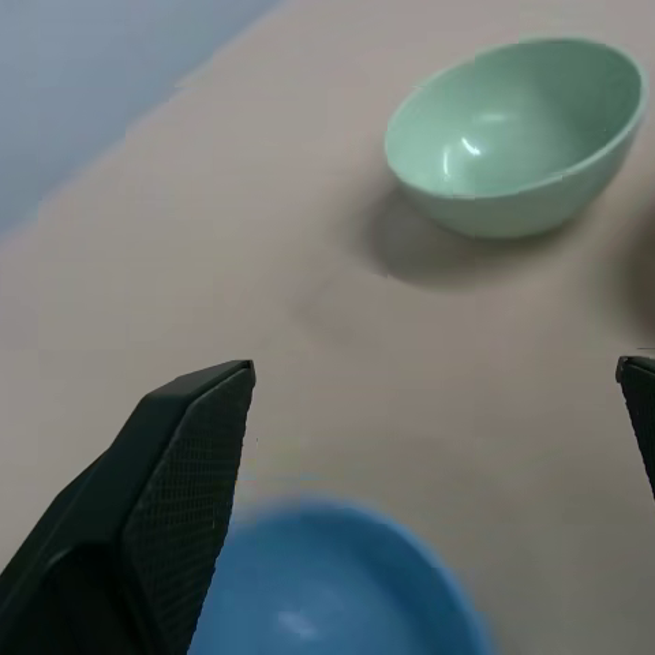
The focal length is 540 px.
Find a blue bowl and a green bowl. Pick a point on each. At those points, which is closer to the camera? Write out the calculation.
Blue bowl: at (335, 586), depth ~ 19.4 cm
Green bowl: at (519, 138), depth ~ 32.8 cm
Comparison: 19.4 < 32.8
Closer: blue bowl
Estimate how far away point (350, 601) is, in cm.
19.1
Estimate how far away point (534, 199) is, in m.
0.25
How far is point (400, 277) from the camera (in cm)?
30.5
